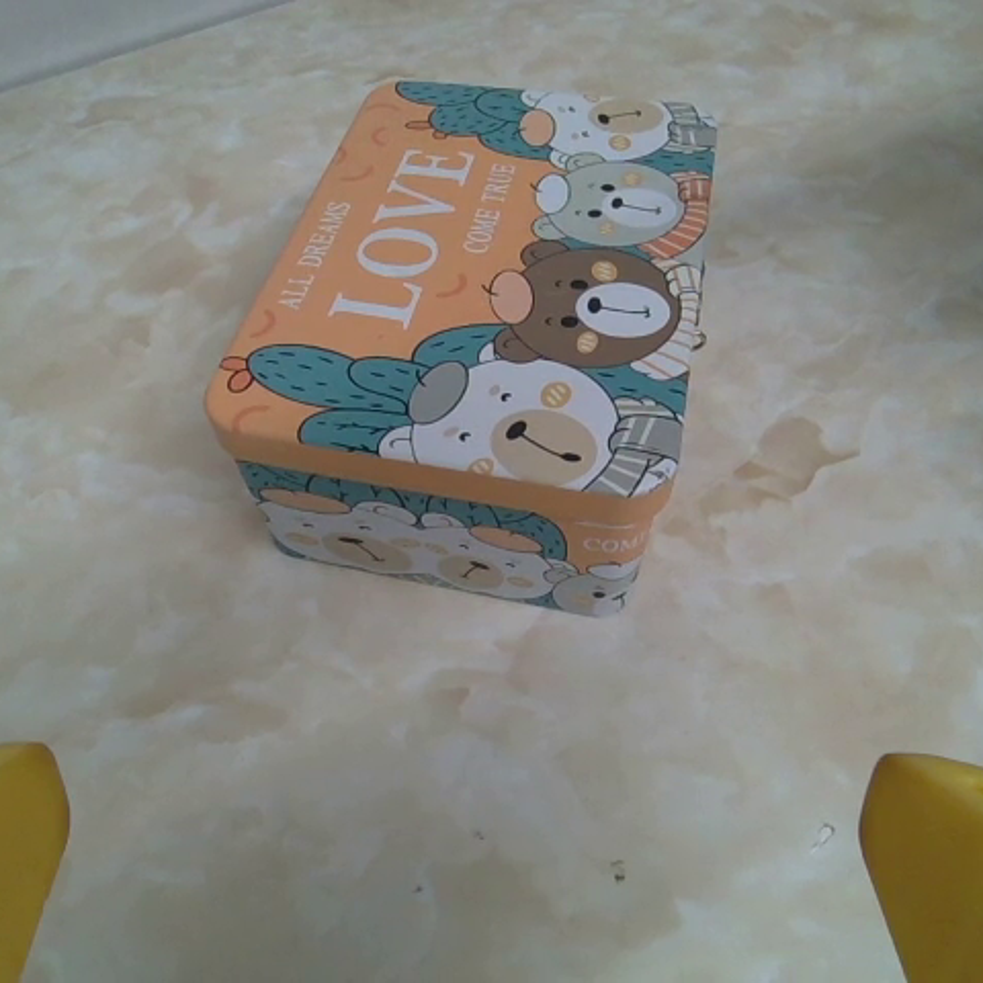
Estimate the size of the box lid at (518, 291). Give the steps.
Actual span ~ 12.7 cm
Endpoints: (286, 252), (698, 322)
Apparent span = sqrt((698 - 286)**2 + (322 - 252)**2) = 418 px
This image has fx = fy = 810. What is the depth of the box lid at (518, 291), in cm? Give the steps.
Distance from the camera = focal length * actual span / apparent span = 810 * 12.7 / 418 = 24.6 cm
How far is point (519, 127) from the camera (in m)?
0.284
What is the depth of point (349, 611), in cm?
26.4
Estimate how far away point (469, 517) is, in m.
0.223
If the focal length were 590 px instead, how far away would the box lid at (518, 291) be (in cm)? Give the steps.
Distance from the camera = focal length * actual span / apparent span = 590 * 12.7 / 418 = 17.9 cm
